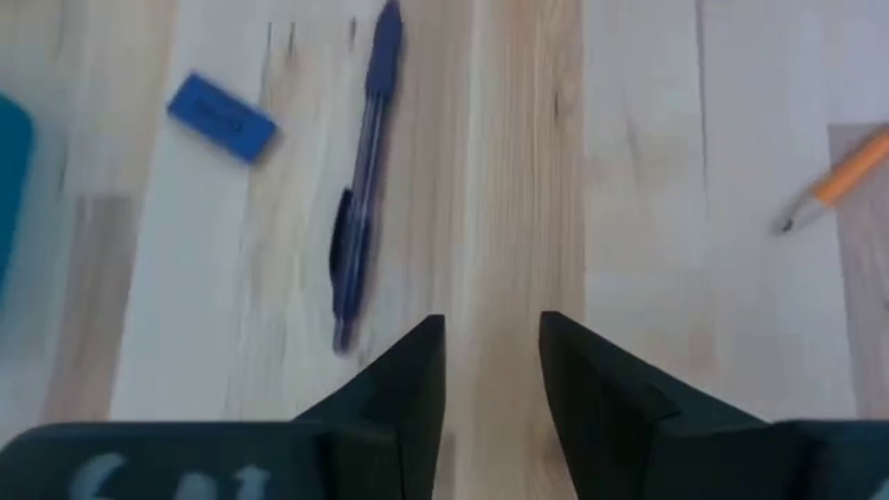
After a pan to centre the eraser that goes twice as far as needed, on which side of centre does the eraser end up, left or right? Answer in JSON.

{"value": "right"}

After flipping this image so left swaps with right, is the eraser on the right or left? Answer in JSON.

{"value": "right"}

